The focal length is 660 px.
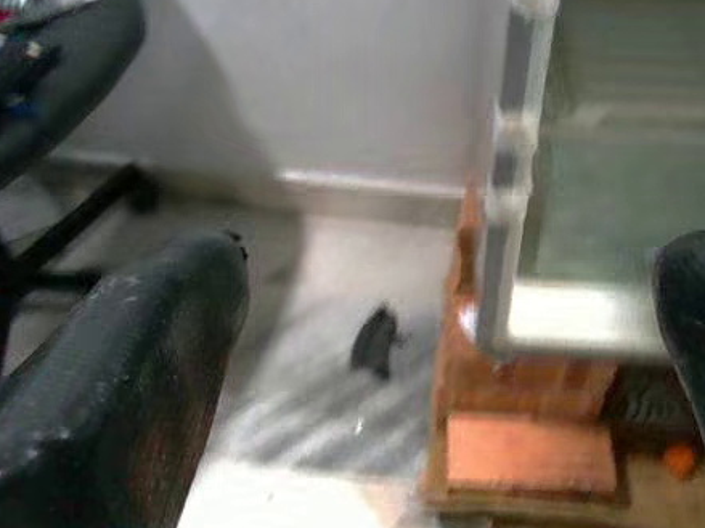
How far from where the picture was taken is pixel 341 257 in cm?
116.6

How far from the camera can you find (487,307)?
2.315 ft

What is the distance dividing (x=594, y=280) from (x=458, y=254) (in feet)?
0.827

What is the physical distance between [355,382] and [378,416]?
65mm

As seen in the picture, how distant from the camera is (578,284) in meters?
0.774

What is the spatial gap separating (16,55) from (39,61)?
0.028 m

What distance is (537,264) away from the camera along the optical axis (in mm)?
763

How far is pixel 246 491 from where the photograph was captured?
2.904ft

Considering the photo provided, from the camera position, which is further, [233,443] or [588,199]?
[233,443]

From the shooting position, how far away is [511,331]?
737 mm

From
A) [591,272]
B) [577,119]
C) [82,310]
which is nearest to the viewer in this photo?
[82,310]

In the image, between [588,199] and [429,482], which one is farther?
[429,482]

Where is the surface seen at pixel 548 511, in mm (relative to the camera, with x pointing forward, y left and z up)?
(782, -234, -294)

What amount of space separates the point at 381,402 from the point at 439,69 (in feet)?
1.648

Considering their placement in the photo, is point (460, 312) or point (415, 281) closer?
point (460, 312)

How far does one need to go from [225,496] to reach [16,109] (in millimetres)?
525

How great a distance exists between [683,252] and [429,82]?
0.951 metres

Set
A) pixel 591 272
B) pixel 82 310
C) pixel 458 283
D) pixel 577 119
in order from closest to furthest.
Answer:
pixel 82 310 < pixel 577 119 < pixel 591 272 < pixel 458 283

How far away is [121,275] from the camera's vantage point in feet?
0.267

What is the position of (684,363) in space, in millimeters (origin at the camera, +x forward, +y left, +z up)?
(91, -47, -14)

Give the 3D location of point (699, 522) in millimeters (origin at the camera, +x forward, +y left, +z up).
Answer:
(799, -431, -322)

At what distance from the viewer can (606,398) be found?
832 millimetres

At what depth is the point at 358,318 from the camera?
1071mm
